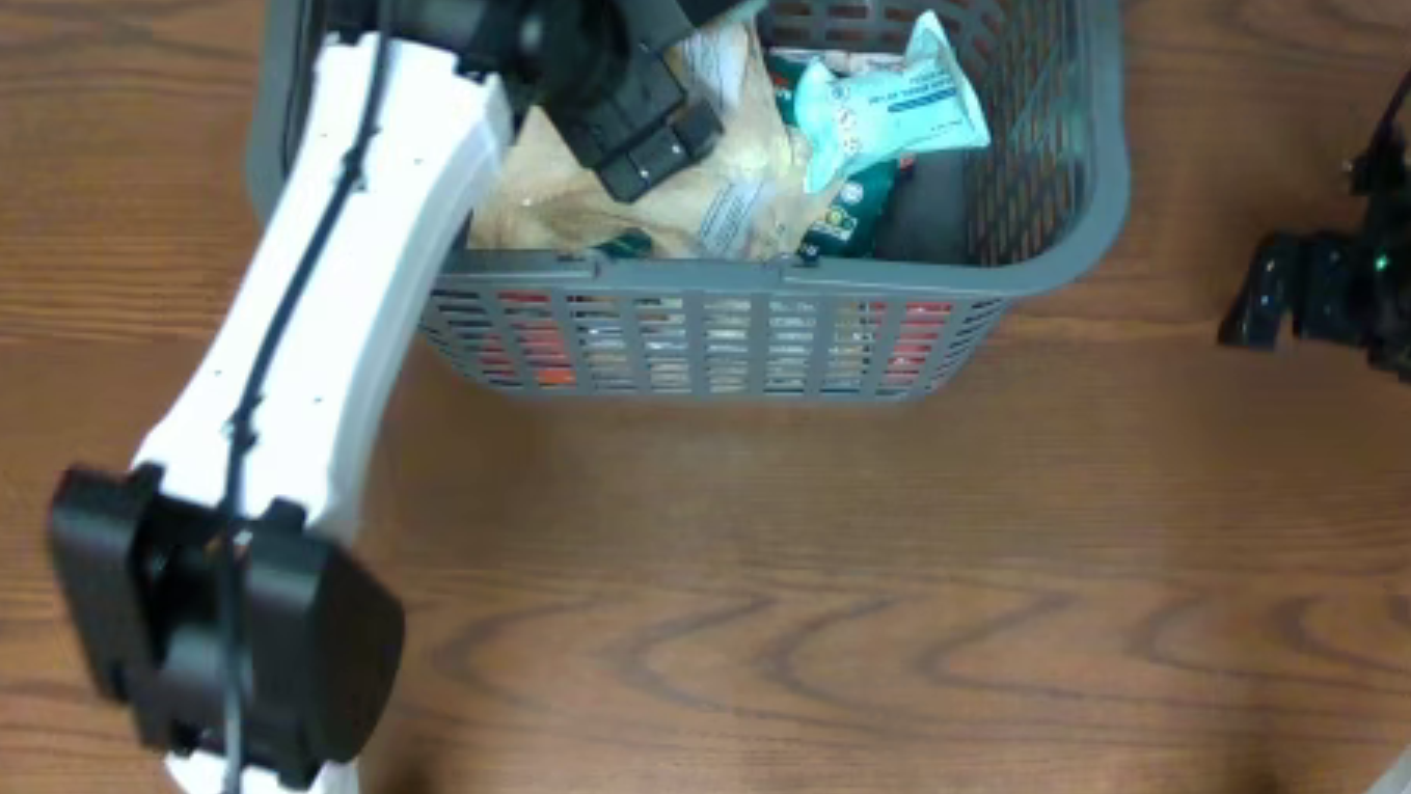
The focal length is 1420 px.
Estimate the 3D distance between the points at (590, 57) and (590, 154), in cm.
6.7
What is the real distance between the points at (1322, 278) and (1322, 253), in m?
0.015
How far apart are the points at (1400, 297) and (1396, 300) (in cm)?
0.4
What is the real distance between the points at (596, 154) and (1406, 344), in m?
0.446
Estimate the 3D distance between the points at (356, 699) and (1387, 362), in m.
0.581
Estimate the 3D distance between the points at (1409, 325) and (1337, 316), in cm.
4.2
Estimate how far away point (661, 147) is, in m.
0.709
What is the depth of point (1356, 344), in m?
0.778
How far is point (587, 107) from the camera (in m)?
0.695
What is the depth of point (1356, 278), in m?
0.772
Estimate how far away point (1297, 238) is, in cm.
81.3
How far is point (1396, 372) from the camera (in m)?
0.796
